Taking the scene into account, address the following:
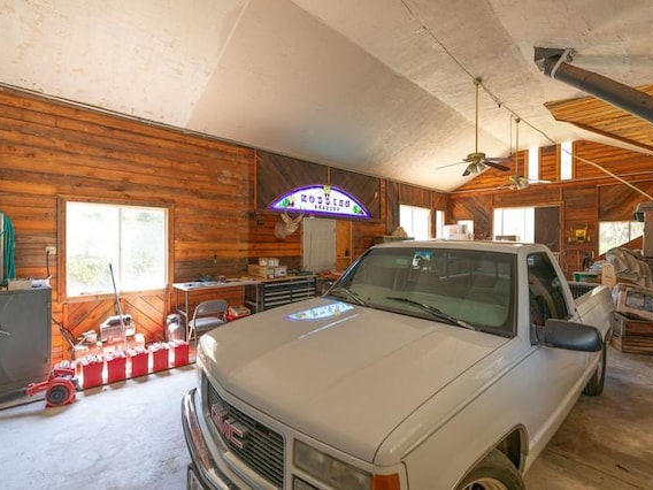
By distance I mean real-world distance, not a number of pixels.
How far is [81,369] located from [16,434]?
0.83 m

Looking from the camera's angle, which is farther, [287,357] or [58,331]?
[58,331]

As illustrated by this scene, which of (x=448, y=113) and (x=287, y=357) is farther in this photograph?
(x=448, y=113)

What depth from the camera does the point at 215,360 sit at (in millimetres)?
1504

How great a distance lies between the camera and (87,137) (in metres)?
4.27

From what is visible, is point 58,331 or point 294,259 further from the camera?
point 294,259

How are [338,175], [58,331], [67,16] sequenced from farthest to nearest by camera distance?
1. [338,175]
2. [58,331]
3. [67,16]

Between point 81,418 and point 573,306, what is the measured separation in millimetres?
4122

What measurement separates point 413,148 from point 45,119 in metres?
6.72

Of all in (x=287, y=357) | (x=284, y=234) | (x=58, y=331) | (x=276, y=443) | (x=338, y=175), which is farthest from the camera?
(x=338, y=175)

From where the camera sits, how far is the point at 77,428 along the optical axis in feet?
8.95

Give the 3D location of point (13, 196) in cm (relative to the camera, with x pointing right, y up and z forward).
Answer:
(-367, 57, 379)

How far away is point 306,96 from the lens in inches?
200

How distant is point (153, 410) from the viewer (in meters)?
3.00

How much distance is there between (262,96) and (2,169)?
3291 millimetres

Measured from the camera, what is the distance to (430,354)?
4.42 feet

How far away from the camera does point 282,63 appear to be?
14.4 ft

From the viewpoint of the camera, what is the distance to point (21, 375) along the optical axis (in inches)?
128

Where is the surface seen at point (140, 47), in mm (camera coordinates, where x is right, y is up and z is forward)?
(-2106, 2238, 3672)

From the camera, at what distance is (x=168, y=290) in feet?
16.2

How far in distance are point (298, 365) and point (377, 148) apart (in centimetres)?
654

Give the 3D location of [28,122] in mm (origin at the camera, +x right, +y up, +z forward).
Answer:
(-3577, 1469, 3887)

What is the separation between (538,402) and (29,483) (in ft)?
10.3
